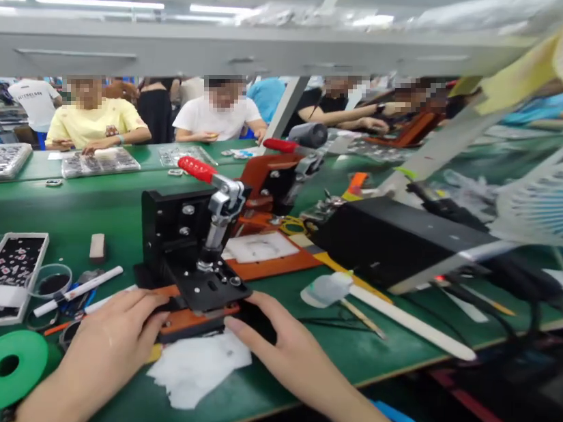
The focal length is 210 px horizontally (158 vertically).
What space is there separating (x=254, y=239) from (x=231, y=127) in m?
1.090

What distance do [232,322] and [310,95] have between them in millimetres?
1571

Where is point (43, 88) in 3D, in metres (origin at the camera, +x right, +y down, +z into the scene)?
(-1.893, -1.521, 1.141)

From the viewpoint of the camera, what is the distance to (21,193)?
357 mm

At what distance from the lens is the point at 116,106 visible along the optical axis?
29.68 inches

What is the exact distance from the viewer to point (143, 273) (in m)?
0.300

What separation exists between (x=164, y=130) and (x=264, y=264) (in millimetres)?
2059

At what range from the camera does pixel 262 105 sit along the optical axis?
284.9cm

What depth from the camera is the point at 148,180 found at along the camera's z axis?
61.8 centimetres

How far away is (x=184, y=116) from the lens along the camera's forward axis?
42.78 inches

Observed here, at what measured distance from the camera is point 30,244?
245 millimetres

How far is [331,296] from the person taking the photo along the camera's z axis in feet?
1.332

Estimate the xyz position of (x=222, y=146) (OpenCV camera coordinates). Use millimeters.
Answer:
(-246, -433, 1106)

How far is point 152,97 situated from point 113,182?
5.419 feet

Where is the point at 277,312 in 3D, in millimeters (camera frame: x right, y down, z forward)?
(-5, 159, 301)

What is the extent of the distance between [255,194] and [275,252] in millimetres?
165

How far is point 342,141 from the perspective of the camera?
1.250m

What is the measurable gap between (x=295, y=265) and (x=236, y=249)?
0.105m
